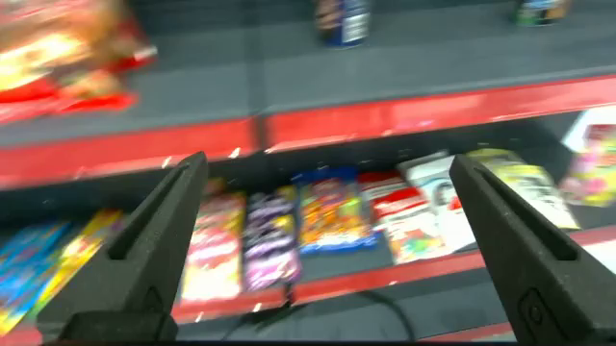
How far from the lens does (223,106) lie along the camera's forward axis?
35.9 centimetres

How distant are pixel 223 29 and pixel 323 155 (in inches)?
14.10

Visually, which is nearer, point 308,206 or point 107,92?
point 107,92

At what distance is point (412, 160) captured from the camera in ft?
2.726

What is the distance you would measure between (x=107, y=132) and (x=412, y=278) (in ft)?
2.004

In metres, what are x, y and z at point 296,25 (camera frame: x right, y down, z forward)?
(-0.015, -0.269, 0.540)

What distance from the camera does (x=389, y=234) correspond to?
0.680 m

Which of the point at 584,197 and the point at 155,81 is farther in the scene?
the point at 584,197

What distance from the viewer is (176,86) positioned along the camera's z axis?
1.330ft

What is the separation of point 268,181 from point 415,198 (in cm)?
36.0

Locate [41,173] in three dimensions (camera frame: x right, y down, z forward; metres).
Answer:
(-0.290, -0.009, 0.347)

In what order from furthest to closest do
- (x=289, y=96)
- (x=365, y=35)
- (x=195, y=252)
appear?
(x=195, y=252)
(x=365, y=35)
(x=289, y=96)

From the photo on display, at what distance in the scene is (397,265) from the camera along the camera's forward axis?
2.125 ft

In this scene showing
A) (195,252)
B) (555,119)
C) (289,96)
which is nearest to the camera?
(289,96)

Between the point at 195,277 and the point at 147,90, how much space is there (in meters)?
0.391

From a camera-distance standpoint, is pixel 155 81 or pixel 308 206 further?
pixel 308 206

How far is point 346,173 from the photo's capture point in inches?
30.77

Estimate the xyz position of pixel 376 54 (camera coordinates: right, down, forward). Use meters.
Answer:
(0.100, -0.179, 0.442)

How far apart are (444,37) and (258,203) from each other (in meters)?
0.505

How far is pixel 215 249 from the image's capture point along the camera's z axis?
2.175ft

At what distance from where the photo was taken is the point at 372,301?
0.971 m

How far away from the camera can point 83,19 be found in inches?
14.37

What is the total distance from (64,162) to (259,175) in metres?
0.478
